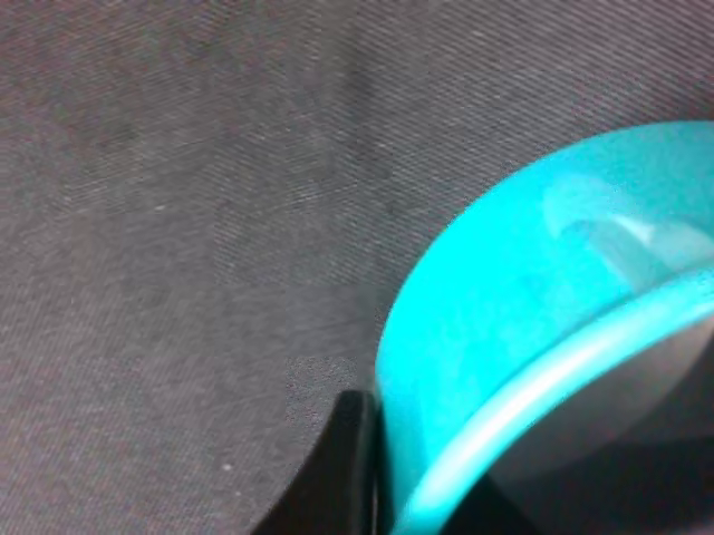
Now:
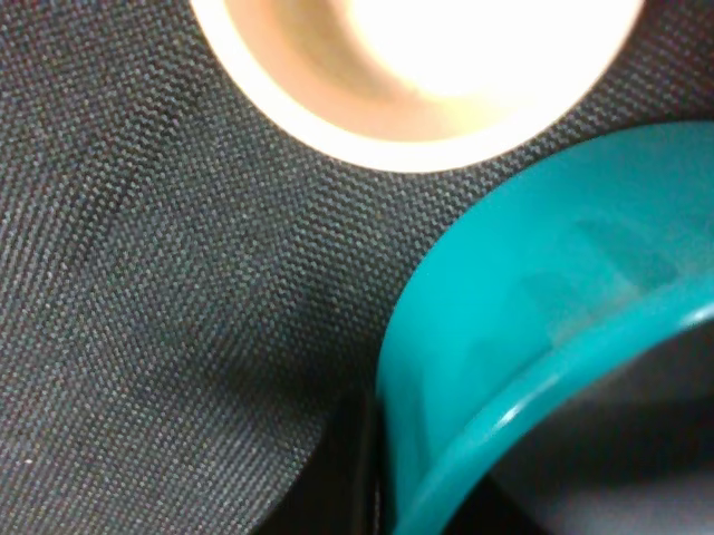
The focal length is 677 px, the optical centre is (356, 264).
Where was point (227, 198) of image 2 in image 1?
out of view
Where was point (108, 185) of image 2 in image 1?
out of view
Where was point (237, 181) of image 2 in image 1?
out of view
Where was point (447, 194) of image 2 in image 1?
out of view
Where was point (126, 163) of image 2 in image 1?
out of view
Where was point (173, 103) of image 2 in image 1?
out of view
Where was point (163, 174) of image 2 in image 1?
out of view
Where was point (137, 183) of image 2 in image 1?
out of view
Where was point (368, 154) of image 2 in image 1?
out of view
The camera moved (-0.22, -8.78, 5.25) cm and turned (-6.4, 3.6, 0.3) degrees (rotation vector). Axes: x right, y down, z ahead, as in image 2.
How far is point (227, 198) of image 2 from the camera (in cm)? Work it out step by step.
Match in image 1: out of view, so can't triangulate
Estimated depth ~ 13.2 cm
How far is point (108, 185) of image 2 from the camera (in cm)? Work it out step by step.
Match in image 1: out of view, so can't triangulate
Estimated depth ~ 13.2 cm
